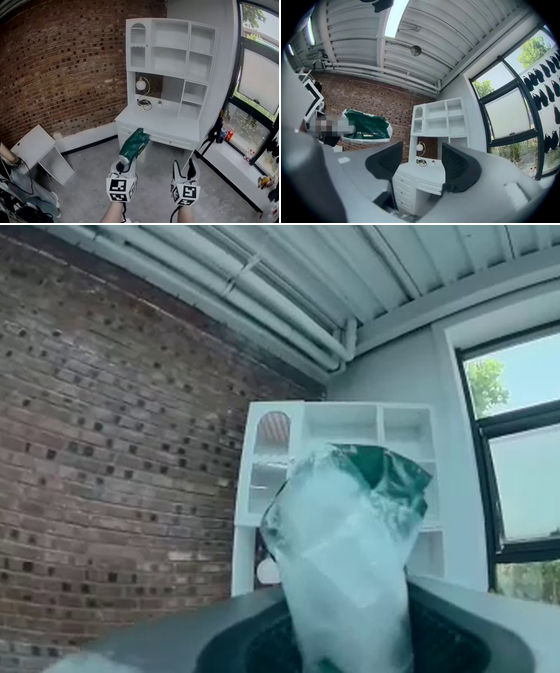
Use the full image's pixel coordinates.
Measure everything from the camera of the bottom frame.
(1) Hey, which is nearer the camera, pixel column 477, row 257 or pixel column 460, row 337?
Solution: pixel column 477, row 257
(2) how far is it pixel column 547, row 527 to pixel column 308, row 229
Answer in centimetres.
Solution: 235 cm
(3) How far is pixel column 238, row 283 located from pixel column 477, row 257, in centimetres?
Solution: 150 cm
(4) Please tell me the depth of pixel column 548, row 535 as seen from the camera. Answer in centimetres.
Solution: 87 cm
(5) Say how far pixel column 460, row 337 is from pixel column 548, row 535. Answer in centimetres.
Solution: 148 cm
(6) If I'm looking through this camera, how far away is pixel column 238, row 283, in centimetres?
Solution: 133 cm
